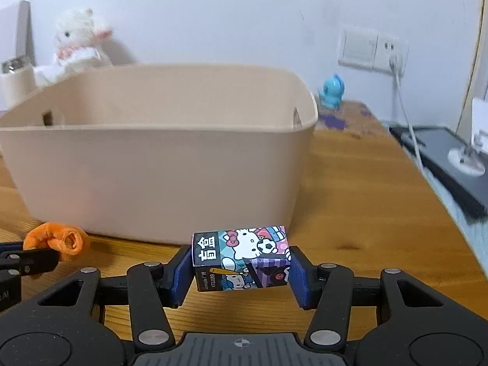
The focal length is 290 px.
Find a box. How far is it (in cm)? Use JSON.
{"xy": [239, 259], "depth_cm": 12.2}
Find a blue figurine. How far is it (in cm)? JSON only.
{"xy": [331, 99], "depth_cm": 56.8}
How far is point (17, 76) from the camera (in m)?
0.341
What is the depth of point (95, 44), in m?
0.509
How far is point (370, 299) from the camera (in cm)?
8.5
